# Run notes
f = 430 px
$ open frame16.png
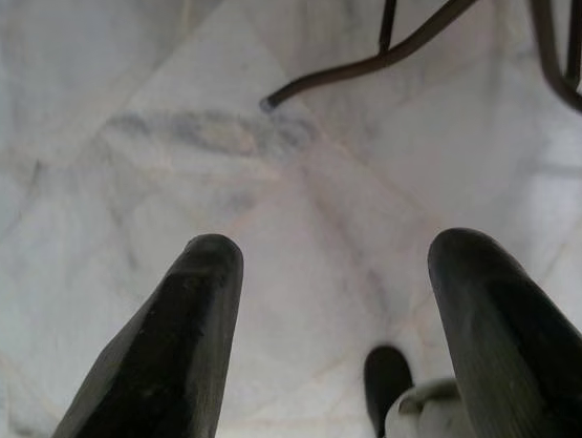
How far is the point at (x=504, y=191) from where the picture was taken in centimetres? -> Around 64.5 centimetres.
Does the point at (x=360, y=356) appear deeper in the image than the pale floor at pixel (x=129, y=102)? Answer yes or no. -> No.
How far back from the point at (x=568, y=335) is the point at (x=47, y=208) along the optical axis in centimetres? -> Around 70.5 centimetres.
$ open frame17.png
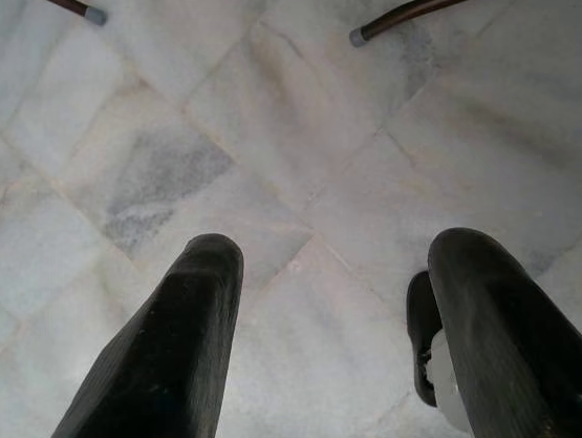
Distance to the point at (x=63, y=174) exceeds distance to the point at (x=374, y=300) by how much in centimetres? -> Around 12.2 centimetres.
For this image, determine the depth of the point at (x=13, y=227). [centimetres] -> Around 77.8 centimetres.
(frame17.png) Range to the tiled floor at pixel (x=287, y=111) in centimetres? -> Around 68.0 centimetres.
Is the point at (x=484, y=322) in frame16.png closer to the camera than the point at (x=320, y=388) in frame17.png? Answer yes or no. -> Yes.
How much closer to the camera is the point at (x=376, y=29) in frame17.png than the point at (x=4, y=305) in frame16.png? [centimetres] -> 11.3 centimetres.
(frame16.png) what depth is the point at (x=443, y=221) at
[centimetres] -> Around 64.8 centimetres.
